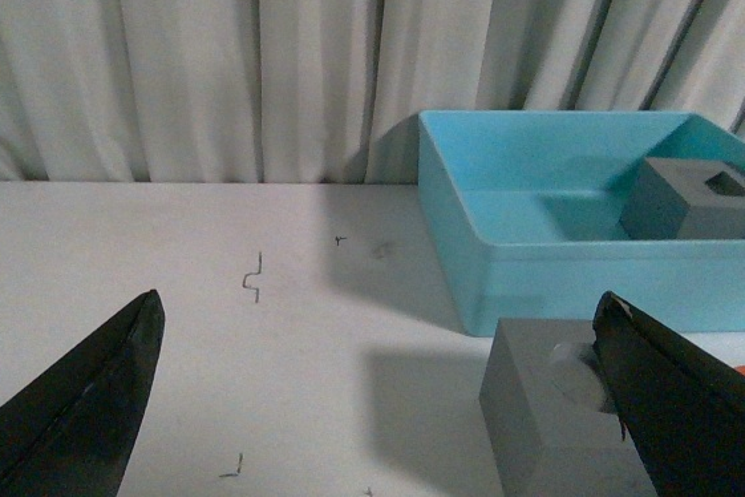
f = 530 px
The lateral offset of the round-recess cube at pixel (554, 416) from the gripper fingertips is 0.116m right.
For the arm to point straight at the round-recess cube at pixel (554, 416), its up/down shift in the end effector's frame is 0.176m down.
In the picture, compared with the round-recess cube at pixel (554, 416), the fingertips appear higher.
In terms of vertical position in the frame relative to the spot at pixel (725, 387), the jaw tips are further up.
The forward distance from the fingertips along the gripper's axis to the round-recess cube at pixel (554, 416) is 0.103m.
